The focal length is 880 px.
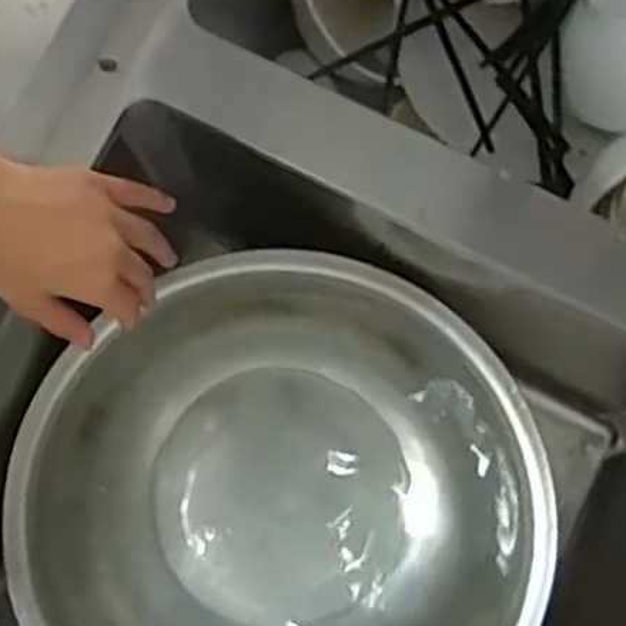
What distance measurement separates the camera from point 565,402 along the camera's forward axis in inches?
28.15

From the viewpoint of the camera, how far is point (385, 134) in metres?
0.51

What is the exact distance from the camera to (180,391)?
653 mm

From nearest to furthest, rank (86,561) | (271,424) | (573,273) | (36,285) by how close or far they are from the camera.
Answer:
(36,285) < (573,273) < (86,561) < (271,424)

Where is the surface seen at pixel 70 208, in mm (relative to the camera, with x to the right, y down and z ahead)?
(-123, -53, 441)

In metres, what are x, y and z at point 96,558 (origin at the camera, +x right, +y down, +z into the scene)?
(-0.156, 0.177, 0.622)

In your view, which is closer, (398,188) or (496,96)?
(398,188)

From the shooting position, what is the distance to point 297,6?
0.69 meters

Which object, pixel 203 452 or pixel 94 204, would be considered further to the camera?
pixel 203 452

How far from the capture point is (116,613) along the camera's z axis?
63.1cm

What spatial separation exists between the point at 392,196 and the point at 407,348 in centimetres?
16.9

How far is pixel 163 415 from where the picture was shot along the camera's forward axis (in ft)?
2.13

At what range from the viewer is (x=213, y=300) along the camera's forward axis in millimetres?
655

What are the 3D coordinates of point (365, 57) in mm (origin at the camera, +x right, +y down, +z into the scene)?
(42, -208, 726)

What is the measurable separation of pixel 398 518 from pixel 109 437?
0.22 m

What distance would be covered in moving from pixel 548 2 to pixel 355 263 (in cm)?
25.1

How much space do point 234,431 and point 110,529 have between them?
0.410 ft

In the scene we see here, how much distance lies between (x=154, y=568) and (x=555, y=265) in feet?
1.25

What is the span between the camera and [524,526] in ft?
1.97

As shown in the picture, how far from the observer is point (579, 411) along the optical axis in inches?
28.23

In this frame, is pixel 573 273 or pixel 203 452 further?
pixel 203 452

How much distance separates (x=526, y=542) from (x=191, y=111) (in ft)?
1.18

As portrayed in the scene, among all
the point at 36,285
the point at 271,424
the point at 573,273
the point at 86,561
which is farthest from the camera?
the point at 271,424
